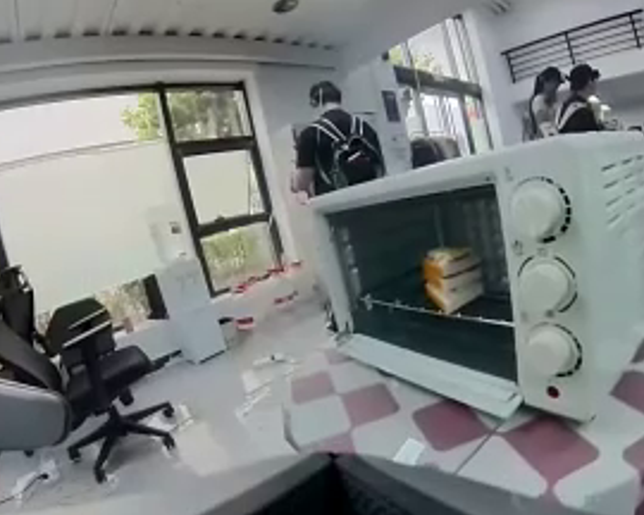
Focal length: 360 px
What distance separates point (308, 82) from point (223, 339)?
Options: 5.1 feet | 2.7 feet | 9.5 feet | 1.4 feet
9.5 feet
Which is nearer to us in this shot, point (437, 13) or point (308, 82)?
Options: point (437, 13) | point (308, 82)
point (437, 13)
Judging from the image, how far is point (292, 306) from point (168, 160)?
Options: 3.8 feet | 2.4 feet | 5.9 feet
5.9 feet
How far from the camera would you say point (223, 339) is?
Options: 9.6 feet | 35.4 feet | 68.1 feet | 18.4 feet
9.6 feet
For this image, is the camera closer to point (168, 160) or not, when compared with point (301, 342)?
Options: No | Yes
No
